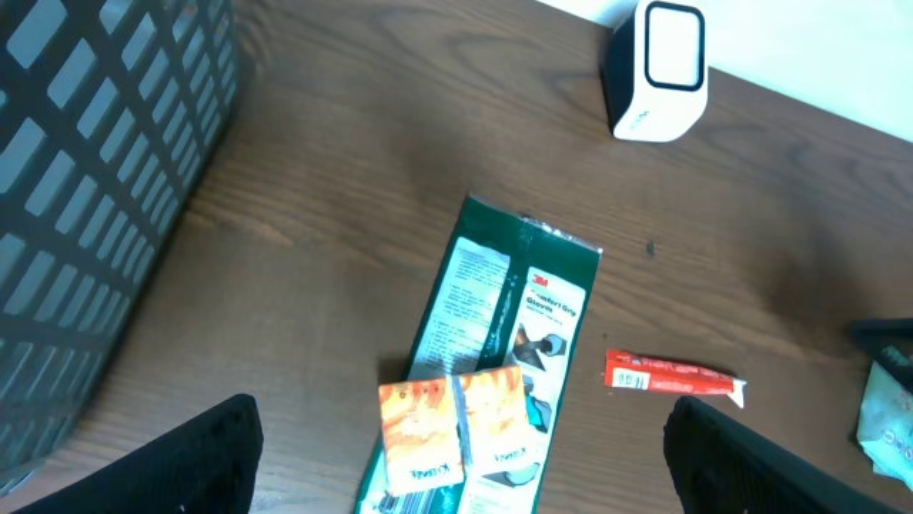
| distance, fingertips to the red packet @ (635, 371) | 15 inches |
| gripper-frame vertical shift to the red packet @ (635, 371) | down: 8 inches |
